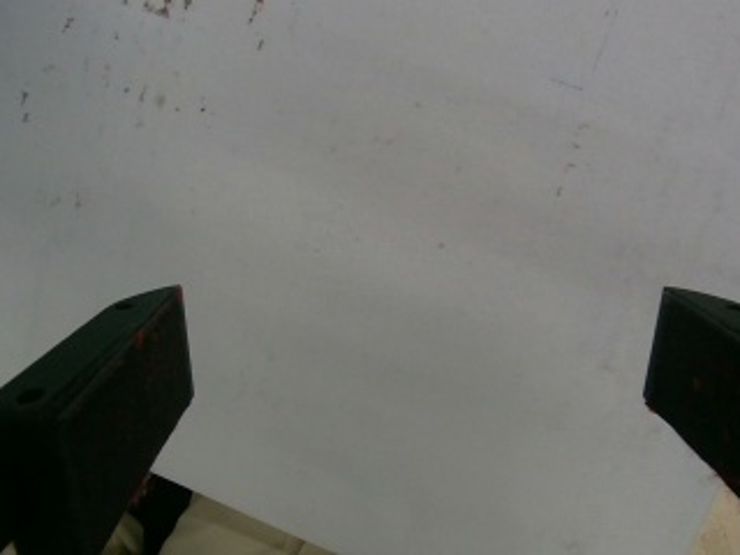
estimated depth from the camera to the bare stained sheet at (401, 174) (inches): 10
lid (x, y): not in view
